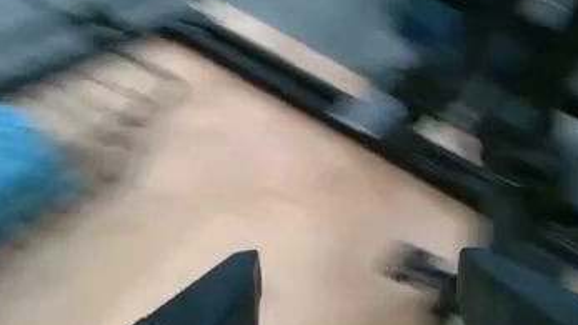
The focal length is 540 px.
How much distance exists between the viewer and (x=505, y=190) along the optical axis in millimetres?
501

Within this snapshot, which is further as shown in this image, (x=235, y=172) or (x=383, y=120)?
(x=383, y=120)

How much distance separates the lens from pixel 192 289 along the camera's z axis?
0.09 meters

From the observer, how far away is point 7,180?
0.43m

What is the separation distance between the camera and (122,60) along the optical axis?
0.72 metres

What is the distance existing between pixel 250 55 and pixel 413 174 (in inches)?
11.67

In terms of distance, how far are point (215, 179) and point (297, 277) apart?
14.9cm

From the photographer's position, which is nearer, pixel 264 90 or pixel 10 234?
pixel 10 234

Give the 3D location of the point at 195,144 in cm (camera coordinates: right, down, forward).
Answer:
(-10.8, -2.1, 63.7)

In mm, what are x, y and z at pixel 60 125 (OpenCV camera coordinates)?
(-245, -39, 590)

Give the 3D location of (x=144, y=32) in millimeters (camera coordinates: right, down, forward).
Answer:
(-199, -179, 754)

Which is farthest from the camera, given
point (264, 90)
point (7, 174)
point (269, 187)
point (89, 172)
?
point (264, 90)

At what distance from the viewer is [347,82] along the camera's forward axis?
0.84 m

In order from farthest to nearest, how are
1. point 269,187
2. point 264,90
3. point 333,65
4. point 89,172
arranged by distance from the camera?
point 333,65 → point 264,90 → point 269,187 → point 89,172

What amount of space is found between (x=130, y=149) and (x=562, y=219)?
433 mm

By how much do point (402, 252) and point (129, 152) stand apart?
319mm

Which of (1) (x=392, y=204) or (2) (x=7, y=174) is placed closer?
(2) (x=7, y=174)

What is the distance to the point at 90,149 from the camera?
57.3 centimetres

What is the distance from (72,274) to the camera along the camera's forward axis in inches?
17.97

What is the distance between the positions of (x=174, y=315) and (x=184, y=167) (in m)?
0.53

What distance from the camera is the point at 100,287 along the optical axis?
0.46 m

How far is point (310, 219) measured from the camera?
0.59 meters

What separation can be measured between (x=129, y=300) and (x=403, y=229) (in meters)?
0.32
